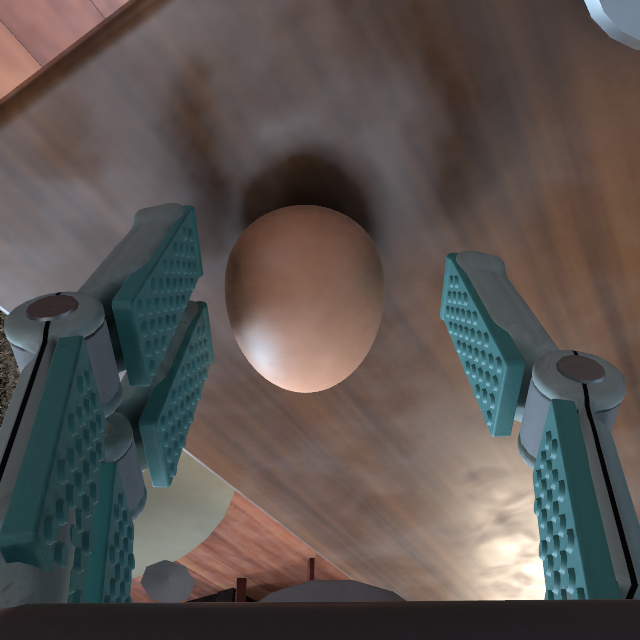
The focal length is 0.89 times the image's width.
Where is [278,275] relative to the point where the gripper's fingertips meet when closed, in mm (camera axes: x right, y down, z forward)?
(-11, -10, 1)

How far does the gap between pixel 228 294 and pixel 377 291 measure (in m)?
0.038

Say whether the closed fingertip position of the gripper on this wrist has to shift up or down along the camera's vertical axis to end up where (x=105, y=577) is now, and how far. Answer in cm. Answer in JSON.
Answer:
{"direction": "down", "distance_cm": 3.7}

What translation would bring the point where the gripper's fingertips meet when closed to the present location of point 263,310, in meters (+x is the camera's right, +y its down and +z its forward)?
(-0.014, -0.002, 0.003)

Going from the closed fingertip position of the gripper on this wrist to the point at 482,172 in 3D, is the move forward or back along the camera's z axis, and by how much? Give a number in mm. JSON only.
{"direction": "forward", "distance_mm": 21}

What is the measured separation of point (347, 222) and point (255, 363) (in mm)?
44

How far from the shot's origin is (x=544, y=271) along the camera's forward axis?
17.6 centimetres

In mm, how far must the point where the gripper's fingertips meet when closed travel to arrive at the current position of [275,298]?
12

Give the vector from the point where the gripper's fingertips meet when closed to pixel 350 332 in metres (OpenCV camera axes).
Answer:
(0.006, 0.003, 0.008)

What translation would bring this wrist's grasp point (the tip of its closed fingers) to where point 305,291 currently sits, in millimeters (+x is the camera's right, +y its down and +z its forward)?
(-4, -6, 0)

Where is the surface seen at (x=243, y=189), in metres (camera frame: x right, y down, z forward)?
(-0.021, -0.036, 0.157)

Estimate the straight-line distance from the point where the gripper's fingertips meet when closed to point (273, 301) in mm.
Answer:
13

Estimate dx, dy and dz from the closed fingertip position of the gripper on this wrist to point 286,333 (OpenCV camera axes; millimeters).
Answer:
(-9, 4, 4)

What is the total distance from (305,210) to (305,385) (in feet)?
0.152

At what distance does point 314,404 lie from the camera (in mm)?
219

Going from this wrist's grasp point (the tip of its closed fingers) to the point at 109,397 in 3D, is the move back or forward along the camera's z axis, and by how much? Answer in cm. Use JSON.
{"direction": "back", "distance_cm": 3.6}

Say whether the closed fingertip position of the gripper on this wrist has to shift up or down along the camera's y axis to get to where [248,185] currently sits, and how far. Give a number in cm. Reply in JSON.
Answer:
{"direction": "up", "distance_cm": 3.6}

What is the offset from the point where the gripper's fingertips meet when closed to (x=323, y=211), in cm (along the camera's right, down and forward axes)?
(0.0, -2.7, 1.1)

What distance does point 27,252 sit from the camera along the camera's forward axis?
0.561ft

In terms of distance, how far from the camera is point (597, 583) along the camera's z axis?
0.211 ft
